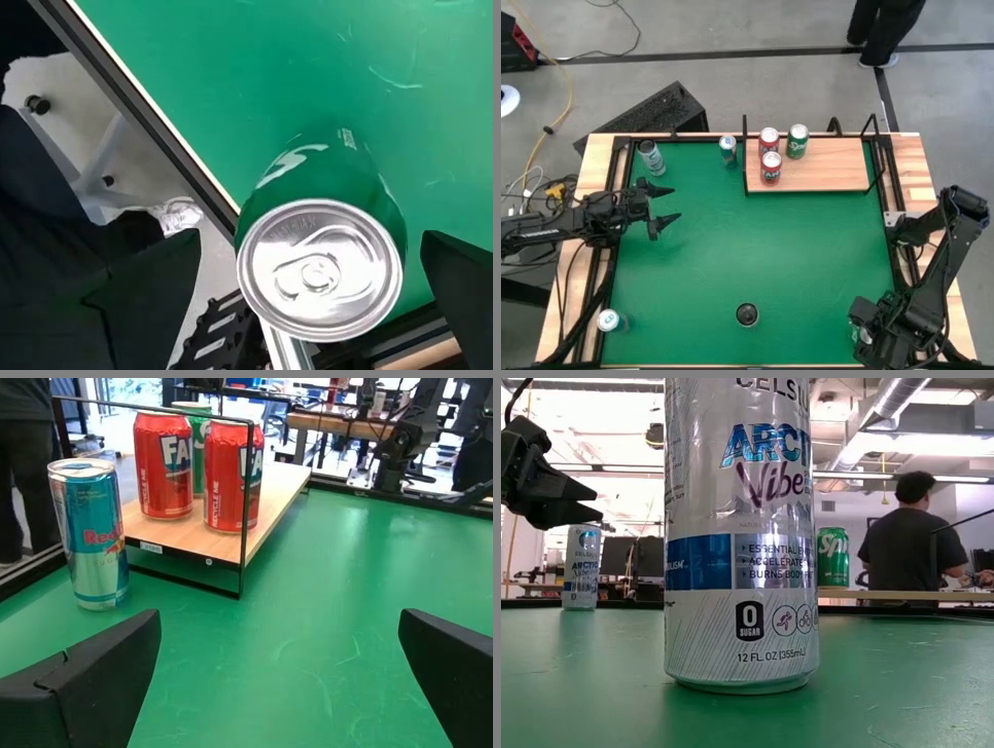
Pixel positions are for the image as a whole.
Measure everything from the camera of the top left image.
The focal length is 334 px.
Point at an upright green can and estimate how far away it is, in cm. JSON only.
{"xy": [325, 231], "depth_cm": 10.5}
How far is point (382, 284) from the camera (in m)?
0.108
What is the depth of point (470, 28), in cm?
18.5
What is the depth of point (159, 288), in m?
0.078
